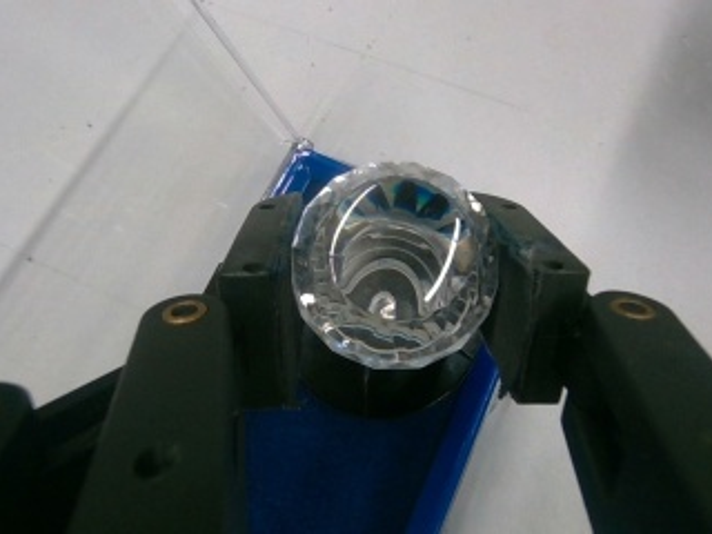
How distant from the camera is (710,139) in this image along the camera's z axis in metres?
0.166

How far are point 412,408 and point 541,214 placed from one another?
0.275ft

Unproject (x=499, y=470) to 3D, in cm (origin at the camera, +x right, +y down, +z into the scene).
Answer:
(4.1, 5.8, 13.7)

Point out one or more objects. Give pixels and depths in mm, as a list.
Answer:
- faceted crystal stamp [394, 261]: 95 mm

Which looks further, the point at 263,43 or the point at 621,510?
the point at 263,43

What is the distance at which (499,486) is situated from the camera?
0.446ft

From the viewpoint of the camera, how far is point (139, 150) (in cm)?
17.5

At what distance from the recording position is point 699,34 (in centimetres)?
18.0

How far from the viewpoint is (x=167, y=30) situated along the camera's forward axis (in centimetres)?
19.2

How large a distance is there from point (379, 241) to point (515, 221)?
27 mm

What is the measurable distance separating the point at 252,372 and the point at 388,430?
57mm

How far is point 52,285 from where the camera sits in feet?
0.528

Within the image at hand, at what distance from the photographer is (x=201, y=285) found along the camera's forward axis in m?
0.159

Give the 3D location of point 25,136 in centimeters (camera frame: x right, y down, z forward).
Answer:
(-12.3, -4.8, 17.9)

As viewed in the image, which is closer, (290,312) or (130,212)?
(290,312)

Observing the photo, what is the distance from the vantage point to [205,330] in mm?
73

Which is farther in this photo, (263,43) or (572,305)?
(263,43)

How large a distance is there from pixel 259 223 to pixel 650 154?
0.471ft
